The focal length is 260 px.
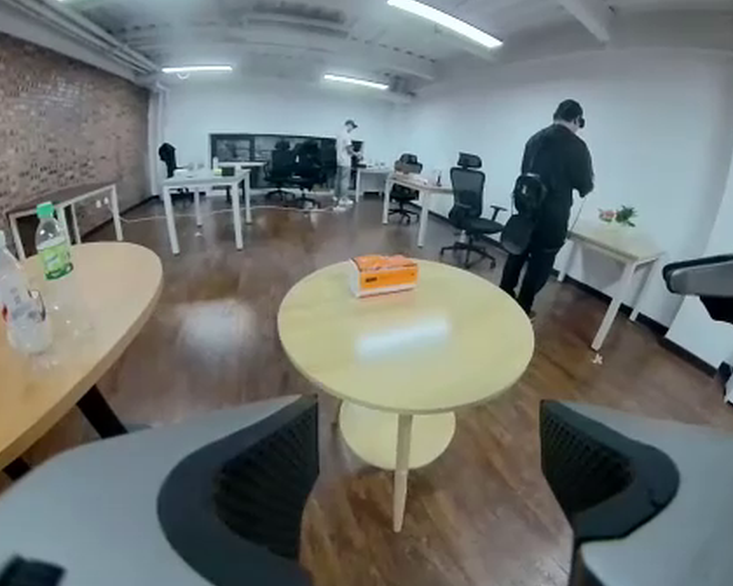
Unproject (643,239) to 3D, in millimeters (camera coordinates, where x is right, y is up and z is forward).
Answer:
(2356, 423, 1464)

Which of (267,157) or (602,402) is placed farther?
(267,157)

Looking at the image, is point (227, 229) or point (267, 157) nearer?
point (227, 229)

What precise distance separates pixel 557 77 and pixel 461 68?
1.988m

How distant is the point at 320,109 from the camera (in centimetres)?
493.1

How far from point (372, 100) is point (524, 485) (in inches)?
261.90

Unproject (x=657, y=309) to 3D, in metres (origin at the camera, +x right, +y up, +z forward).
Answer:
(2.514, -0.224, 1.458)

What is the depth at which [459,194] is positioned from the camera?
106.22 inches

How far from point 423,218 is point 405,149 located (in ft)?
10.950

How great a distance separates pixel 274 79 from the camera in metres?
4.379

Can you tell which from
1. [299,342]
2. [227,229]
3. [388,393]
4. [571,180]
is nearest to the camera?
[388,393]

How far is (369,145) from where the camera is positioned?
5583 millimetres

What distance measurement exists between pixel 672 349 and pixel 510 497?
2037mm

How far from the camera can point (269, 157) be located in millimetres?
5257

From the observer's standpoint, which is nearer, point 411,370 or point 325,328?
point 411,370

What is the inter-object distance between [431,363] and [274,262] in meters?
2.419

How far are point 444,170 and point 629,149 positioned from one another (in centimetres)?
316.0

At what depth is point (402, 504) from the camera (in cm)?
68.0

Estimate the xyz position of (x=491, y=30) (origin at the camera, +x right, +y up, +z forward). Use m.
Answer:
(1.377, 3.357, 2.152)

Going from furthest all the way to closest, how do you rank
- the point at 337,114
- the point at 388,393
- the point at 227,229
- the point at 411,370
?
the point at 337,114
the point at 227,229
the point at 411,370
the point at 388,393

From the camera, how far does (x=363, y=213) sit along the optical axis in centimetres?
460.3

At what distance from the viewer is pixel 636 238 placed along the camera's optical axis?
145.7cm

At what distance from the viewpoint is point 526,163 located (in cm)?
142.2
